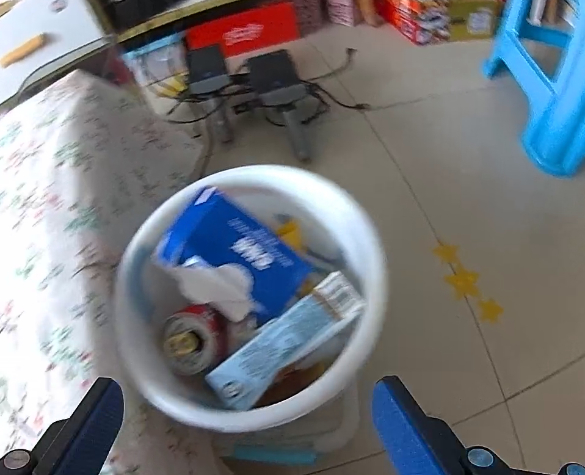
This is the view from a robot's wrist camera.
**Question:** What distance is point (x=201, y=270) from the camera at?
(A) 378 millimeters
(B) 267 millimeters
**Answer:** (B) 267 millimeters

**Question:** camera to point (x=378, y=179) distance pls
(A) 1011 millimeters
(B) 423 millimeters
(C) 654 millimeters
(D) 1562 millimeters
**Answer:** (C) 654 millimeters

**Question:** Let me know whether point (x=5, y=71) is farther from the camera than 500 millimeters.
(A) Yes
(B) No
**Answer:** (A) Yes

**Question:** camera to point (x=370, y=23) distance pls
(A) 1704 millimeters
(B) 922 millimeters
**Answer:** (B) 922 millimeters

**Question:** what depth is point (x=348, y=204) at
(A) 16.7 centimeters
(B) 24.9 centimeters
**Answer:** (B) 24.9 centimeters

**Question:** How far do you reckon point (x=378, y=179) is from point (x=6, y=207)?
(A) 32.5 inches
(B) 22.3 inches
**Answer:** (B) 22.3 inches

